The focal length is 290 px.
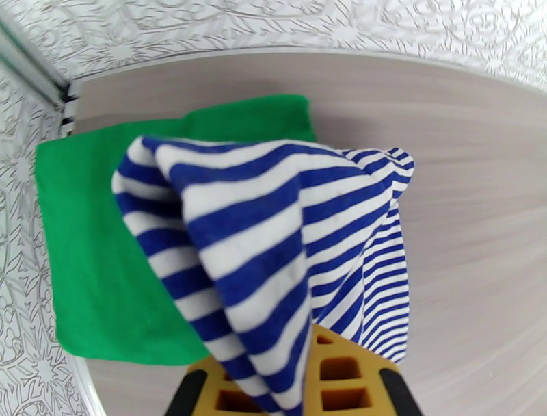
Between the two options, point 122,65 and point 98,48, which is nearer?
point 98,48

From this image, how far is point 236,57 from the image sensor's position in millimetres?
254

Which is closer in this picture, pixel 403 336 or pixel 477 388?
pixel 403 336

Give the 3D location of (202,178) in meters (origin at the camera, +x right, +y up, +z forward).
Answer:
(-0.013, 0.004, 0.046)

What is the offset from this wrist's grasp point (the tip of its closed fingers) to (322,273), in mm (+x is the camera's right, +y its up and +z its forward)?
(11, 25, 2)

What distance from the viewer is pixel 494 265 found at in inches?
9.86

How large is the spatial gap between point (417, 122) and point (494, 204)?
137 millimetres

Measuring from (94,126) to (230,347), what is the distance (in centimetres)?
27.0

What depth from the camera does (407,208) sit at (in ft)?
0.810

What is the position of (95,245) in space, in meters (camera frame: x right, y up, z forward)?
(-0.144, -0.032, 0.183)

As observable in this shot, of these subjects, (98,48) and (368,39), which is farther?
(368,39)

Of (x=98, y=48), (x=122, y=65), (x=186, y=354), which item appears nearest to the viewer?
(x=186, y=354)

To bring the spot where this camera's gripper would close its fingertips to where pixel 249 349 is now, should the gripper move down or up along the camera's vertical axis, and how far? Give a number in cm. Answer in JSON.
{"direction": "up", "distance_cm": 2.3}

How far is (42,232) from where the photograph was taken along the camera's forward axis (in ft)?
0.646

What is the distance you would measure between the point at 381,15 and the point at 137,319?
342 millimetres

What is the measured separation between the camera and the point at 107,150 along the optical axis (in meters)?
0.199

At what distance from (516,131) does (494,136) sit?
6.9cm

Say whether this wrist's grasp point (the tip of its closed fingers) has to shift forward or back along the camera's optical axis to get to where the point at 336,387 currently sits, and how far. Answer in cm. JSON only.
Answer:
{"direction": "back", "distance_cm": 3.5}

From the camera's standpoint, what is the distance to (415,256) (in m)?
0.241

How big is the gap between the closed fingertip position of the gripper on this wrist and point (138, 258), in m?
0.143

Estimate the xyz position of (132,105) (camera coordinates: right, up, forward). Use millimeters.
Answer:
(-143, 93, 235)

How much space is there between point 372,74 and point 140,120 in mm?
235

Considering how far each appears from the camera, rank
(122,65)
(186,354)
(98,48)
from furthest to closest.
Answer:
(122,65) → (98,48) → (186,354)

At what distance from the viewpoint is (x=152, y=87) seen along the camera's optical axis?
24.0 cm

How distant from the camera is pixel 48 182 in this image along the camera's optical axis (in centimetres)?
19.2

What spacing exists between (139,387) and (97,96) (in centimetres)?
28.8

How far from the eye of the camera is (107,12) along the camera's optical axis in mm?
169
